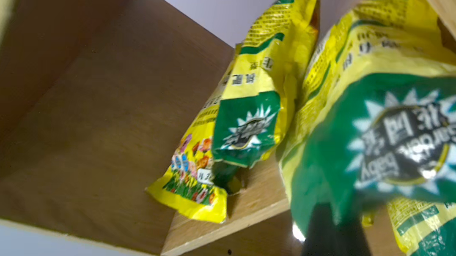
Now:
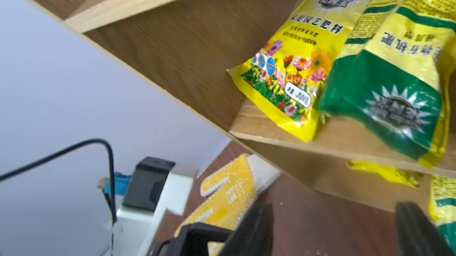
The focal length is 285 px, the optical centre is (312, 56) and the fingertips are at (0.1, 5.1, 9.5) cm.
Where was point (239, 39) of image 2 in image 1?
[155, 151]
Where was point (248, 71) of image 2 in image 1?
[171, 179]
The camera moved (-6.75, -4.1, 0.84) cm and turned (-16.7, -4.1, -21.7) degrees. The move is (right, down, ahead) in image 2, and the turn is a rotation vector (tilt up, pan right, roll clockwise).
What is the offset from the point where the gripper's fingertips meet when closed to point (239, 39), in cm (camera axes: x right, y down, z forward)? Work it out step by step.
In image 1: (155, 151)
Lens distortion: small
With the camera's turn undone = (155, 151) rotated by (16.7, 4.1, 21.7) degrees = (176, 8)
Shift in x = 176 − 239 = -63 px
Pixels from centre = 176 − 312 = -136 px
Depth = (focal length × move right − pixels from centre × move ahead) / shift = (285 × (-6.75) − (-136) × 0.84) / (-63) = (-1923.75 − (-114.24)) / (-63) = -1809.51 / (-63) = 28.7 cm
Right of the camera = (x − centre x) × depth / focal length = (239 − 312) × 28.7 / 285 = -7.4 cm
Down from the camera = (y − centre y) × depth / focal length = (39 − 56) × 28.7 / 285 = -1.7 cm
Offset = (right, down, depth) − fingertips = (-7.4, -1.7, 28.7) − (0.1, 5.1, 9.5) = (-7.5, -6.8, 19.2) cm
Would closing now pinch that exact spot? no
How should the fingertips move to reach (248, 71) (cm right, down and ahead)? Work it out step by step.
In image 1: (171, 179)
Lens distortion: small
With the camera's turn undone = (171, 179) rotated by (16.7, 4.1, 21.7) degrees = (184, 38)
Shift in x = 184 − 248 = -64 px
Pixels from centre = 184 − 312 = -128 px
Depth = (focal length × move right − pixels from centre × move ahead) / shift = (285 × (-6.75) − (-128) × 0.84) / (-64) = (-1923.75 − (-107.52)) / (-64) = -1816.23 / (-64) = 28.4 cm
Right of the camera = (x − centre x) × depth / focal length = (248 − 312) × 28.4 / 285 = -6.4 cm
Down from the camera = (y − centre y) × depth / focal length = (71 − 56) × 28.4 / 285 = 1.5 cm
Offset = (right, down, depth) − fingertips = (-6.4, 1.5, 28.4) − (0.1, 5.1, 9.5) = (-6.5, -3.6, 18.9) cm
Would closing now pinch that exact spot? no
